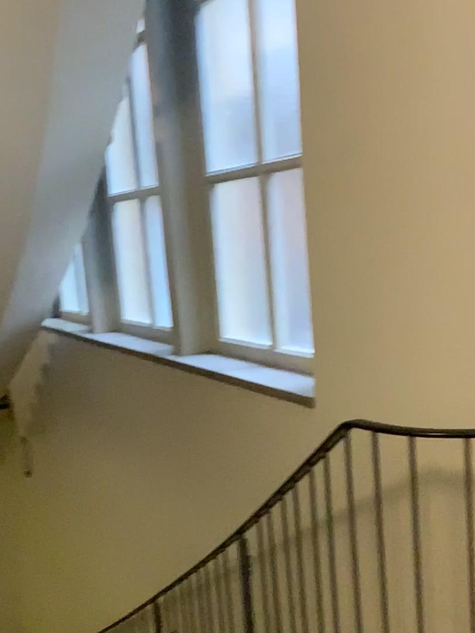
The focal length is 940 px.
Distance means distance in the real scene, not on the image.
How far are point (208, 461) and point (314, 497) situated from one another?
1.14 meters

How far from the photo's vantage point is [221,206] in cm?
491

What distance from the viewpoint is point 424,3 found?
267 cm

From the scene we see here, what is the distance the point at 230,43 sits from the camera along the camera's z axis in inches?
177

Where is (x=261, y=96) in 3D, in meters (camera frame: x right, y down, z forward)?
(0.11, -0.99, 4.30)

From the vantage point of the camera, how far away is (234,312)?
499 centimetres

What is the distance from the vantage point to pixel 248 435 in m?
4.18

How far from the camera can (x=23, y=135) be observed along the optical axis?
4.25 metres

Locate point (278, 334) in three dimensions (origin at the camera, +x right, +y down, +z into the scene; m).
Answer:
(0.21, 0.09, 4.62)

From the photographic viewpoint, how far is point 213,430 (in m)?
4.51

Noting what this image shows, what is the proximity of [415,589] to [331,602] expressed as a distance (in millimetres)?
276

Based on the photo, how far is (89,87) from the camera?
13.7 ft

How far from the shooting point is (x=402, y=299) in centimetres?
291

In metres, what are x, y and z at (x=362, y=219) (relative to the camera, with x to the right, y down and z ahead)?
(0.41, -0.31, 3.08)
